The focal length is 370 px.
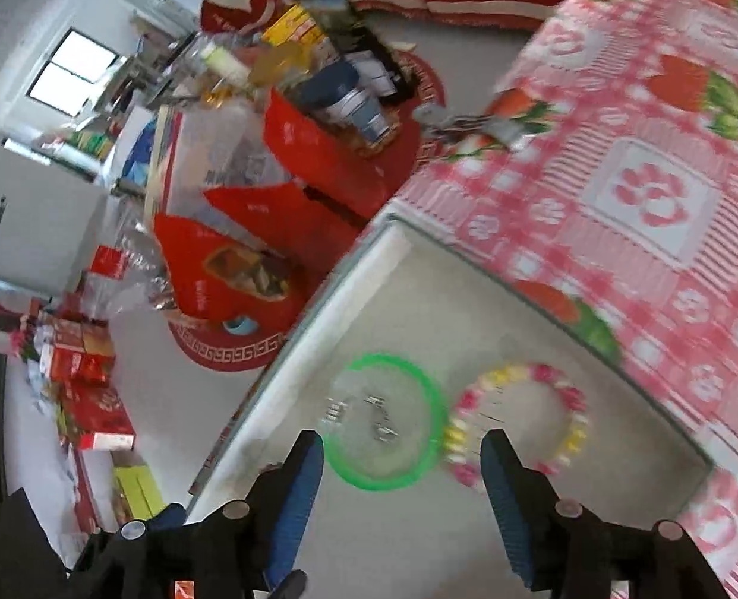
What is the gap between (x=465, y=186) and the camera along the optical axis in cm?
22.8

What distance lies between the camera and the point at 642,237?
0.157 metres

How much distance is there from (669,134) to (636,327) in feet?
0.452

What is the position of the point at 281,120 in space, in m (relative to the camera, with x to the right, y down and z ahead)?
(-0.110, -0.223, 0.407)

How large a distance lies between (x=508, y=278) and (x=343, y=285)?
0.094 m

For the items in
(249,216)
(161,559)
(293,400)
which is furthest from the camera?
(249,216)

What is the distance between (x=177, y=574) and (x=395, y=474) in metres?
0.143

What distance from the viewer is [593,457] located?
5.36 inches

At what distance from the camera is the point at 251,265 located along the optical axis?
1.597ft

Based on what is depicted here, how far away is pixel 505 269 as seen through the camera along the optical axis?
0.196 meters

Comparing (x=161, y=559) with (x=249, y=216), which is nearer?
(x=161, y=559)

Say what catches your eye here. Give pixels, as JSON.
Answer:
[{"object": "translucent green plastic bangle", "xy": [387, 422]}, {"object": "pink-and-yellow beaded bracelet", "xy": [520, 424]}]

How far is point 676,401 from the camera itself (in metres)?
0.126

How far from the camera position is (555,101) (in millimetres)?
211

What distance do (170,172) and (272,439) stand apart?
0.583 m

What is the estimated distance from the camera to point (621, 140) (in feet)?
0.579

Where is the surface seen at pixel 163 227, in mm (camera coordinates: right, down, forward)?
(-269, -102, 418)

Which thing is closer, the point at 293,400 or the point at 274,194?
the point at 293,400
